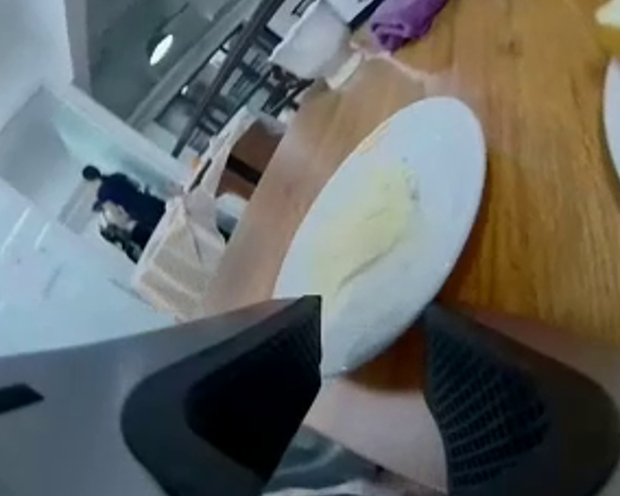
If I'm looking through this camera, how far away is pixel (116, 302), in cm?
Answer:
289.0
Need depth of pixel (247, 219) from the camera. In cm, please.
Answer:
41.4
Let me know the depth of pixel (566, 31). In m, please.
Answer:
0.108
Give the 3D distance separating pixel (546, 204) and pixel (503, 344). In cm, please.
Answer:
6.2
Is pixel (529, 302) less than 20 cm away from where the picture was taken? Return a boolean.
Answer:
true
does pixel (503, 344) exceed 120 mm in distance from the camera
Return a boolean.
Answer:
false
